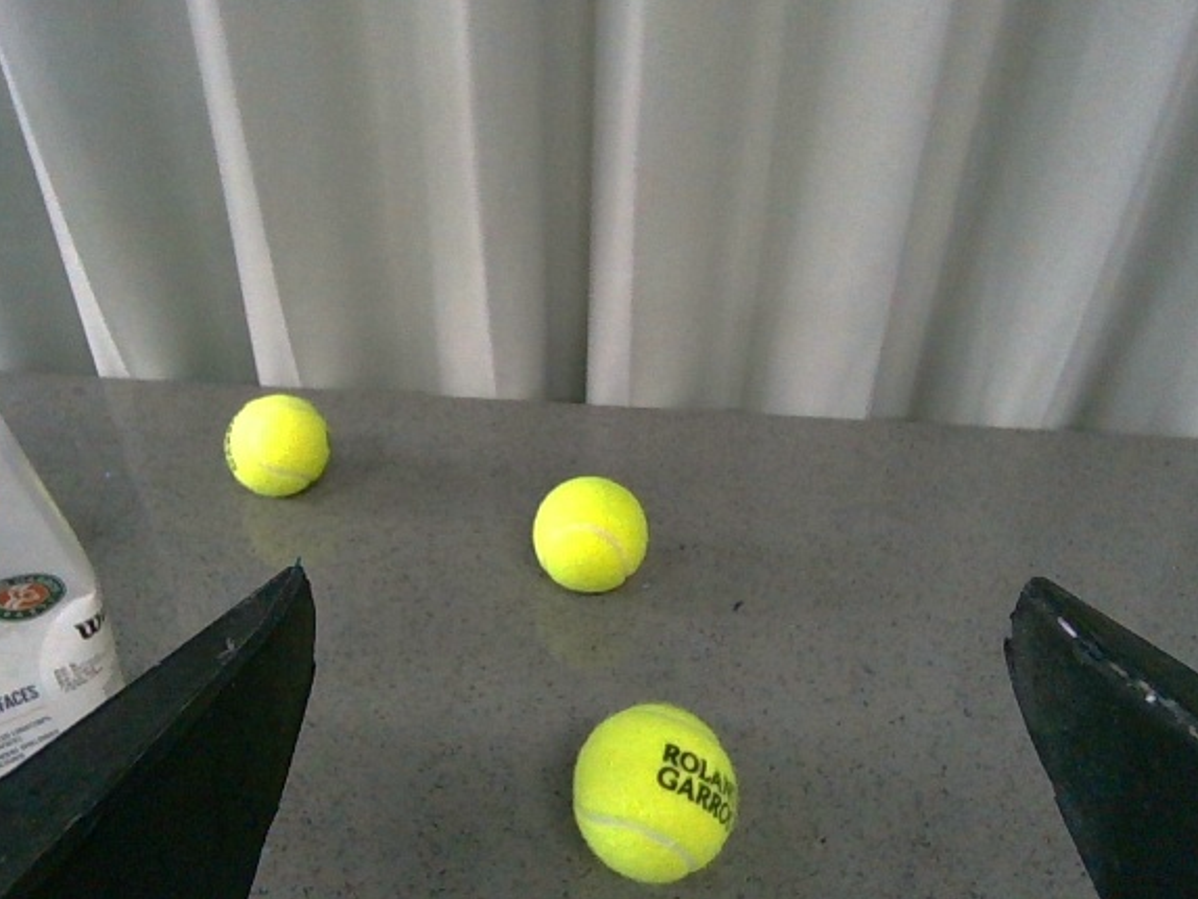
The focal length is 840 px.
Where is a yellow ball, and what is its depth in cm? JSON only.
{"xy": [655, 780], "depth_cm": 32.4}
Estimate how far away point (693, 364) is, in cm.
69.2
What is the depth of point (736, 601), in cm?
49.6
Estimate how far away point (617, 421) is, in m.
0.675
